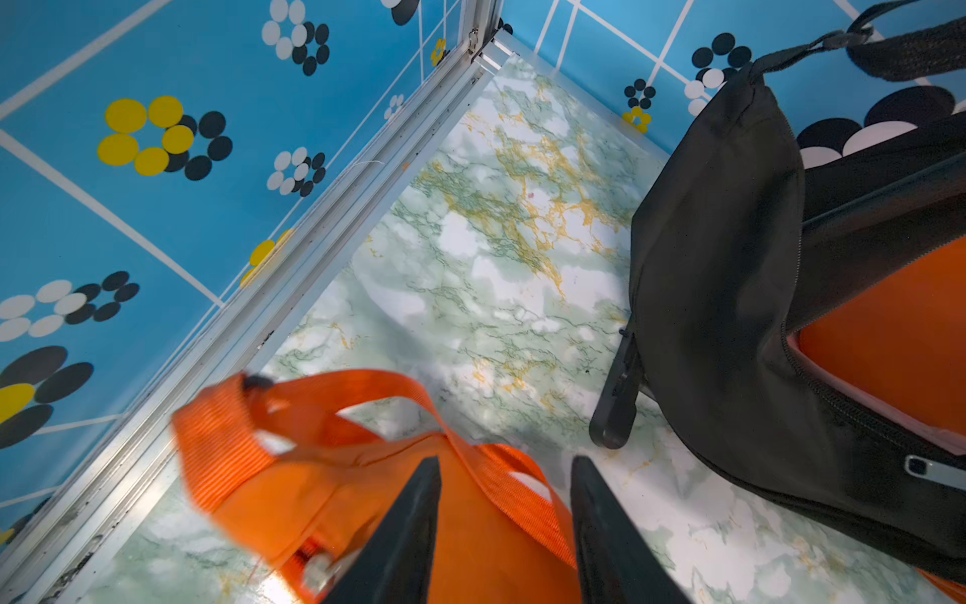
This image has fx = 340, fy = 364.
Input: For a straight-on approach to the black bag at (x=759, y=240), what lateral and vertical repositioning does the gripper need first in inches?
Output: That's 6.9 inches right and 0.4 inches up.
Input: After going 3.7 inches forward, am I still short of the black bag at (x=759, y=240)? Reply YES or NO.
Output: YES
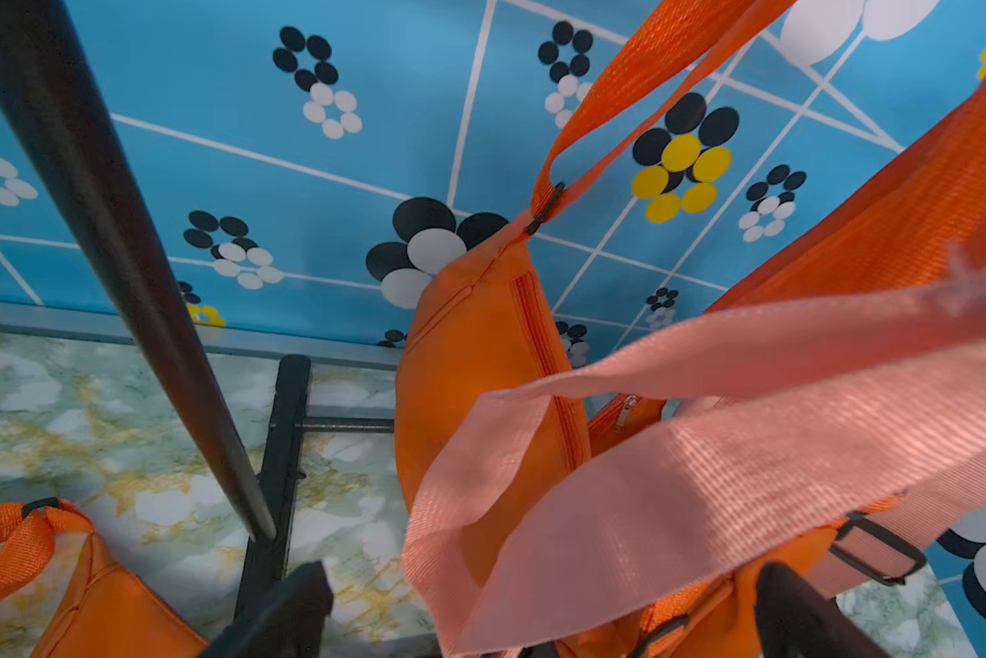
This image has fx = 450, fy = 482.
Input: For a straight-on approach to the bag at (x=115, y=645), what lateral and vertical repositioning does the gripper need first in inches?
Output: That's 10.4 inches left and 8.0 inches down.
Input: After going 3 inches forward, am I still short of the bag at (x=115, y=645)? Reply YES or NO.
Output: YES
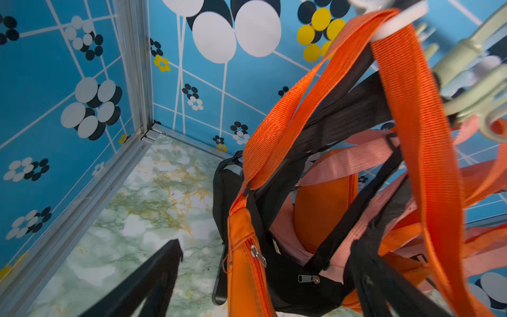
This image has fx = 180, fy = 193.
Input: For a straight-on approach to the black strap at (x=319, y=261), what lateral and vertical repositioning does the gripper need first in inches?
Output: That's 3.6 inches right and 7.3 inches down.
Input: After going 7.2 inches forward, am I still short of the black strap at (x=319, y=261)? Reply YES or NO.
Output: NO
